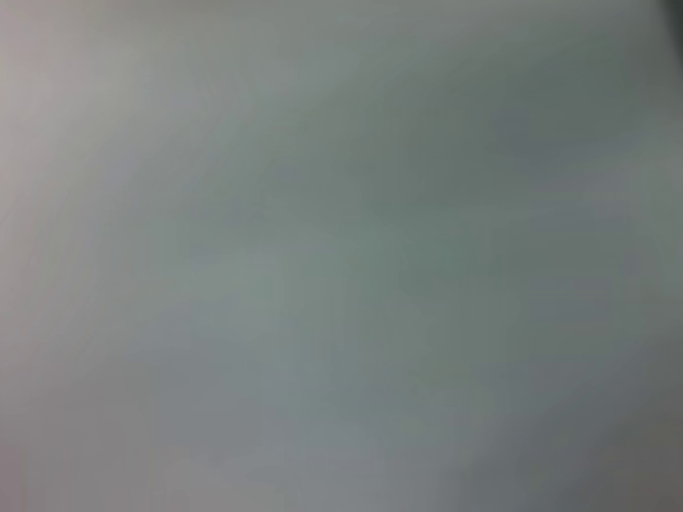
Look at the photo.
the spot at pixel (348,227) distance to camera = 22.7 cm.
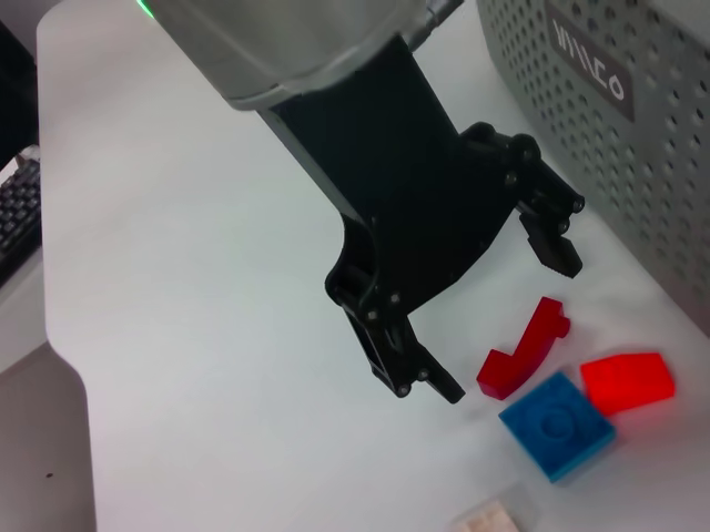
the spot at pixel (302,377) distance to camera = 32.8 cm.
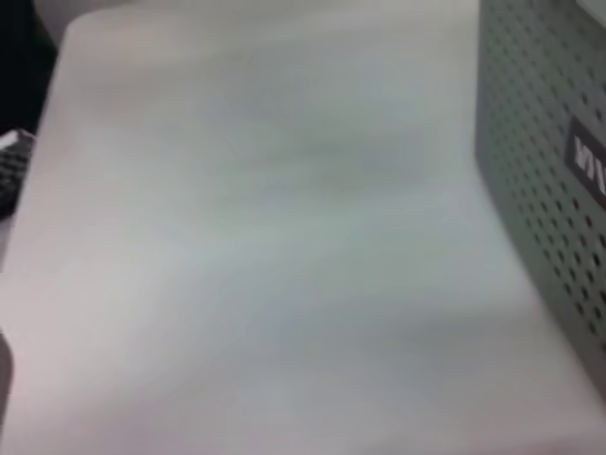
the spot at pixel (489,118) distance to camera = 30.8 cm.
